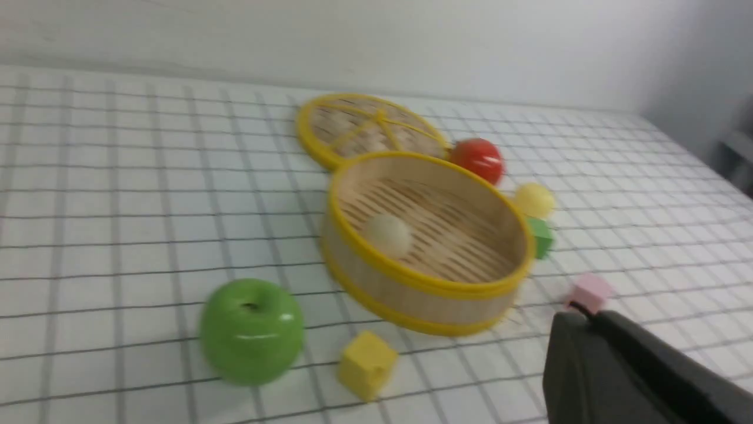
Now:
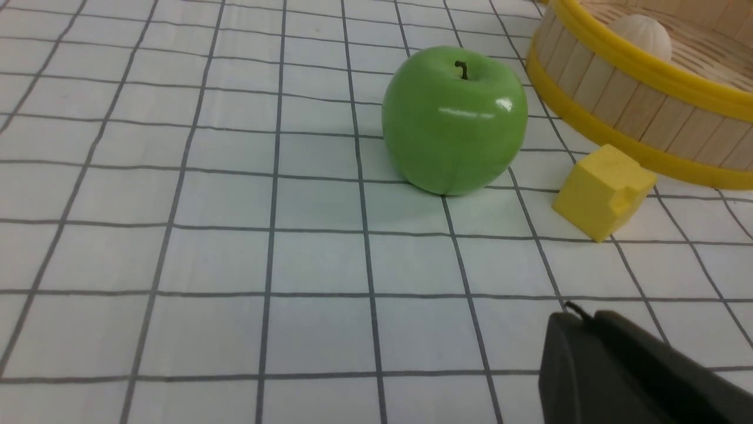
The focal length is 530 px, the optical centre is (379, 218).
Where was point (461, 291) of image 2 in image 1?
out of view
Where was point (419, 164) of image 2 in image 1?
[230, 371]
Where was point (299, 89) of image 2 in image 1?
[133, 299]
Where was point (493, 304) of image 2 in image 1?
out of view
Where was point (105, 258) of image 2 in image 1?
out of view
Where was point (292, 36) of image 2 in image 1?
[124, 244]
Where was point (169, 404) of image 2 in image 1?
out of view
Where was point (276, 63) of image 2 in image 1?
[112, 276]
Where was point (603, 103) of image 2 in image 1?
[369, 285]
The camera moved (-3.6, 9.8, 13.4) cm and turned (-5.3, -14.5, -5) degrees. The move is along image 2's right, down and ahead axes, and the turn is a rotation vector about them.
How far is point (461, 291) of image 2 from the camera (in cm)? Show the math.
Same point in image 1: out of view, so can't triangulate
Estimated depth ≈ 25.9 cm
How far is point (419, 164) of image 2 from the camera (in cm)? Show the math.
Same point in image 1: (230, 371)
Lens distortion: small
Without the rotation = (230, 371) rotated by (5.3, 14.5, 5) degrees = (360, 307)
Parallax in y = 307 − 164 = 143 px
Pixels from centre = 307 − 218 = 89 px
Depth = (focal length × move down − pixels from centre × move ahead) ÷ parallax = (530 × 9.8 − 89 × 13.4) ÷ 143 = (5194 − 1192.6) ÷ 143 = 4001.4 ÷ 143 = 28.0 cm
